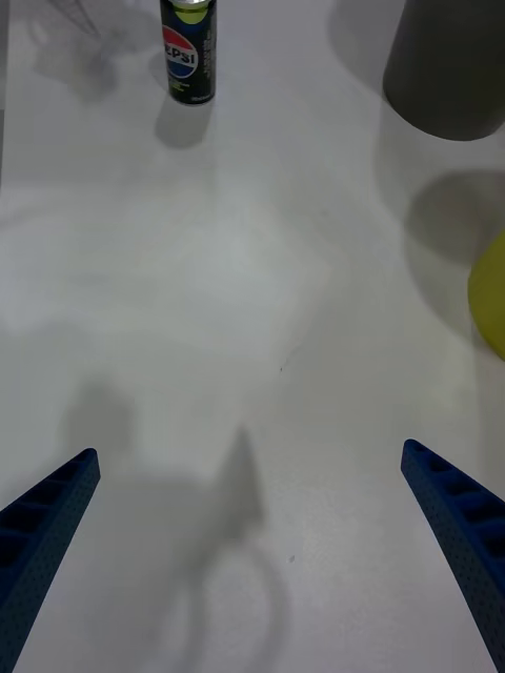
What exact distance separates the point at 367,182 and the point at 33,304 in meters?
0.345

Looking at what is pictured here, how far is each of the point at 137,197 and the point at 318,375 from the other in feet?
0.769

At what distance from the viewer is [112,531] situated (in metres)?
0.279

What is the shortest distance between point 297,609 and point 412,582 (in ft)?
0.288

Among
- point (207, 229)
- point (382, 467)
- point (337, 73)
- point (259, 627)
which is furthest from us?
point (337, 73)

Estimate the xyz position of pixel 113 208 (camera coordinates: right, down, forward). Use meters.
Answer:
(-0.124, -0.120, 0.378)

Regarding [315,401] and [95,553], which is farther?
[315,401]

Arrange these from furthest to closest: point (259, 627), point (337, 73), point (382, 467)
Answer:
point (337, 73), point (382, 467), point (259, 627)

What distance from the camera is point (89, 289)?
0.345 meters

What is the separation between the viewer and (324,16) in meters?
0.532

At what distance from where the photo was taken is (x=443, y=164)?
45.9 centimetres

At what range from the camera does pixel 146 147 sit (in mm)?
412

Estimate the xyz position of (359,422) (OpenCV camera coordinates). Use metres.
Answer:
(0.089, 0.066, 0.333)

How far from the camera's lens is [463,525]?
105 mm

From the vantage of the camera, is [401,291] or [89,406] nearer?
[89,406]

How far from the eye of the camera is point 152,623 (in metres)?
0.262

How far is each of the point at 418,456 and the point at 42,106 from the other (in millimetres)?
476

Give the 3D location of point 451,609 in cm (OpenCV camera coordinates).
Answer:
(14.7, 19.4, 29.4)

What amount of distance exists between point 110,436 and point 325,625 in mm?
199

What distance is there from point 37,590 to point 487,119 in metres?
0.570

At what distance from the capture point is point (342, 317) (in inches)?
14.40

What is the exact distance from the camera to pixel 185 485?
0.297 metres

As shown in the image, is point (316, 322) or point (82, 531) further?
point (316, 322)
